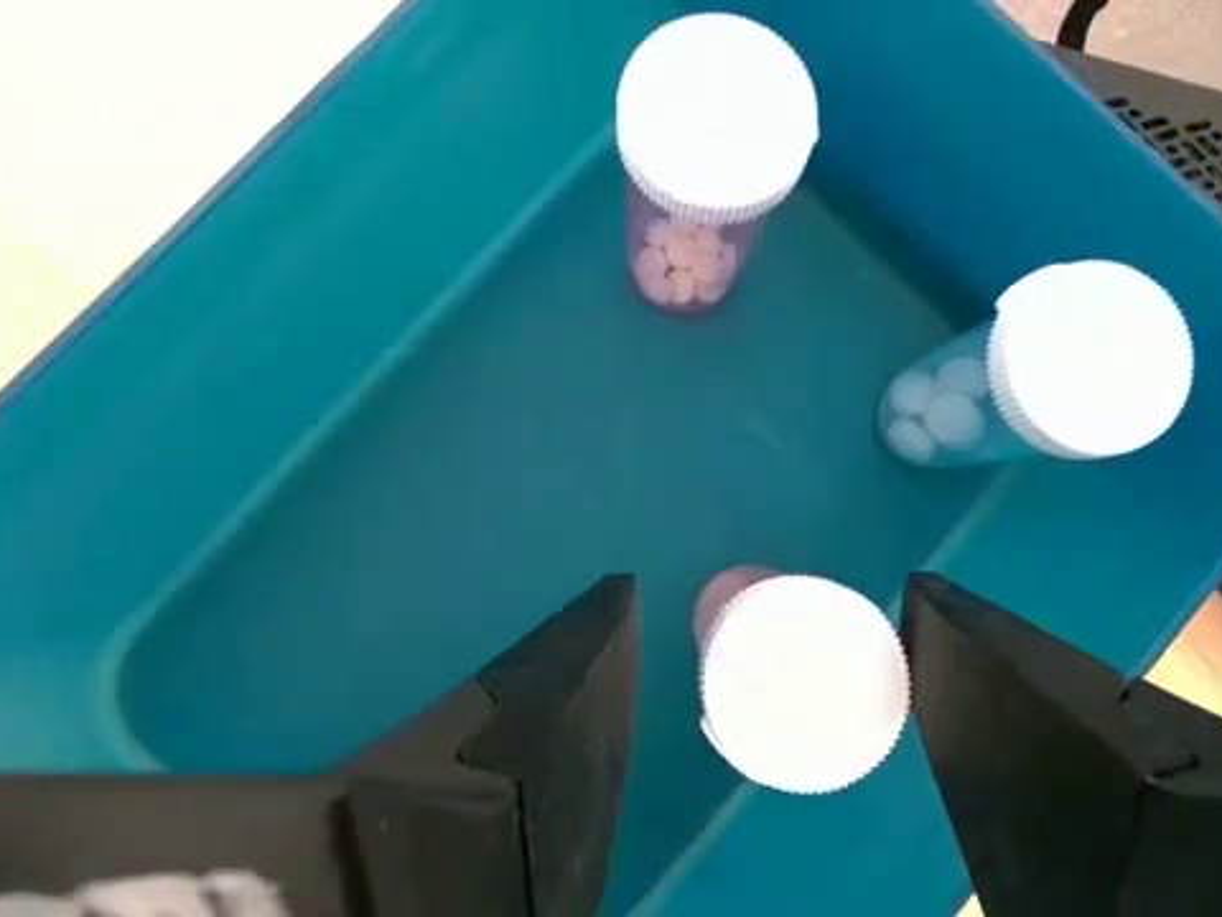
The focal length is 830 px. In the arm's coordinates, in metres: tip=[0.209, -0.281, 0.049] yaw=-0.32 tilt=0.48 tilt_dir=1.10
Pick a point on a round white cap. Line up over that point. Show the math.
Round white cap: at (716, 90)
Spot straight below the gripper: (769, 602)
Error right in the image ≈ -0.008 m
Error up in the image ≈ 0.067 m
Image right, in the arm's axes = (cos(yaw), sin(yaw)) = (cos(-0.32), sin(-0.32)) = (0.949, -0.315)
Image up, in the arm's axes = (-sin(yaw), cos(yaw)) = (0.315, 0.949)
Move = error right × image right + error up × image up = -0.008 × (0.949, -0.315) + 0.067 × (0.315, 0.949) = (0.014, 0.066) m
Goal = tip + move = (0.209, -0.281) + (0.014, 0.066) = (0.223, -0.215) m
Length of the move = √(0.014² + 0.066²) = 0.067 m
Already lined up (within 0.02 m)? 0.067 ≥ 0.02, so no
